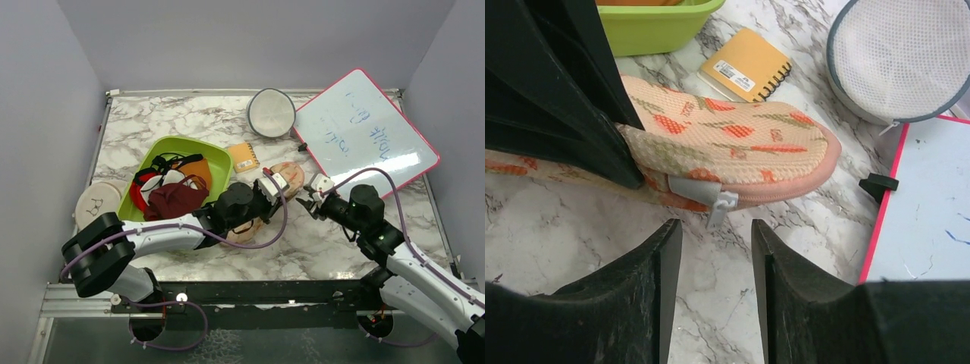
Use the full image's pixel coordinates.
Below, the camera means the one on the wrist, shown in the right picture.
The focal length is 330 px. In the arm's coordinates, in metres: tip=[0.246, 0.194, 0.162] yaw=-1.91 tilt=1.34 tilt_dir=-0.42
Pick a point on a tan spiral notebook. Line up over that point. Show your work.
Tan spiral notebook: at (747, 68)
Where the gripper would land: (715, 224)
Error right in the image: about 0.078 m
Error up in the image: about 0.248 m
Image right, in the arm's axes = (cos(yaw), sin(yaw)) = (cos(-1.91), sin(-1.91)) = (-0.333, -0.943)
Image up, in the arm's axes = (-sin(yaw), cos(yaw)) = (0.943, -0.333)
Move = error right * image right + error up * image up = 0.078 * (-0.333, -0.943) + 0.248 * (0.943, -0.333) = (0.208, -0.156) m
Target = tip + move = (0.246, 0.194) + (0.208, -0.156) = (0.454, 0.038) m
Distance to move = sqrt(0.208^2 + (-0.156)^2) = 0.260 m
Lined up already (within 0.02 m)? 0.260 >= 0.02, so no
